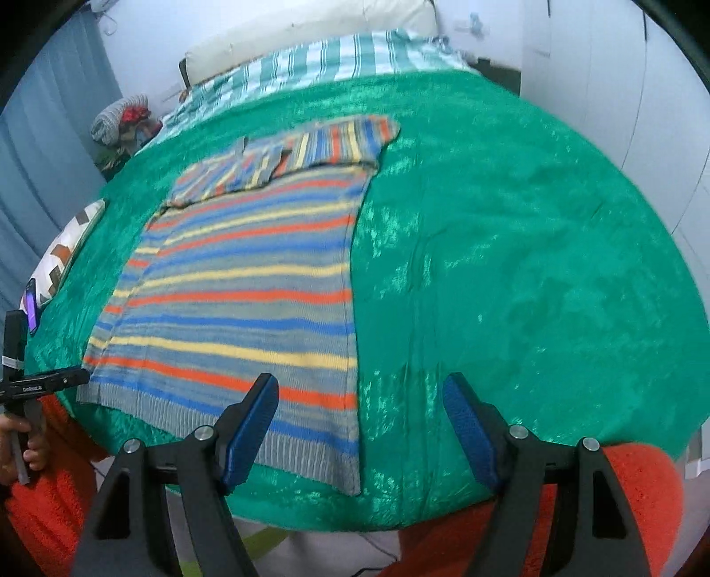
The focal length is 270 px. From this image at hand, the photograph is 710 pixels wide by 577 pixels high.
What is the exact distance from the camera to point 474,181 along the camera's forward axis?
0.271 meters

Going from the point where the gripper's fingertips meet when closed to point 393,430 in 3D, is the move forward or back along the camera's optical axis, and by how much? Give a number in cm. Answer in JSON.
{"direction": "forward", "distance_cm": 2.8}

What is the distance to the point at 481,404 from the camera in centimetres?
8.5

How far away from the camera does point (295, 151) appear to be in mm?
380

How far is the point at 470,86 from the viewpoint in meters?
0.522

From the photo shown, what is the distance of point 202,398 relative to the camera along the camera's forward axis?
0.182 m

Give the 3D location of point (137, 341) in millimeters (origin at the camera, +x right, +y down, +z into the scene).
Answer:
(-237, 40, 222)

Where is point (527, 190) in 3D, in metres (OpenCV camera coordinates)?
(0.195, -0.131, 0.251)

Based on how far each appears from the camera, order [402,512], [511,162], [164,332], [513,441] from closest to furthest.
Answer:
1. [513,441]
2. [402,512]
3. [164,332]
4. [511,162]

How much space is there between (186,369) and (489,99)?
736mm

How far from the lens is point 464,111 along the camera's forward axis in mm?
395

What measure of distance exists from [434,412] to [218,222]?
12.65 inches

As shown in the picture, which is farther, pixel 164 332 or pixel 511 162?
pixel 511 162

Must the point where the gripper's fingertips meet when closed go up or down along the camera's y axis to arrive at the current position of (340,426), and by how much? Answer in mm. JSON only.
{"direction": "down", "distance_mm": 40}

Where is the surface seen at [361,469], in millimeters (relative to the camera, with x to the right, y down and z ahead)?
(2, 104, 150)

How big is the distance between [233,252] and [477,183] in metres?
0.279

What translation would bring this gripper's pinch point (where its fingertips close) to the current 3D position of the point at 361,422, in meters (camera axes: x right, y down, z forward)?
(0.001, 0.038, 0.034)

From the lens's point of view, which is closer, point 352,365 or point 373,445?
point 373,445

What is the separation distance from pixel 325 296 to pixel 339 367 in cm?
5.9

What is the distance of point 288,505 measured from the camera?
0.147 meters

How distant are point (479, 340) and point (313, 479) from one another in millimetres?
147

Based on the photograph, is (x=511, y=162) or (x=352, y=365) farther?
(x=511, y=162)

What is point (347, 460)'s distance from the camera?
0.490 ft

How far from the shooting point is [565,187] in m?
0.244

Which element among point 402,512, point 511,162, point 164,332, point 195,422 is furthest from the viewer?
point 511,162

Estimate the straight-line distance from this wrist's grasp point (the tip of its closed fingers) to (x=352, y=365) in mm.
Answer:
52

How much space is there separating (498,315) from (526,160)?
0.261 m
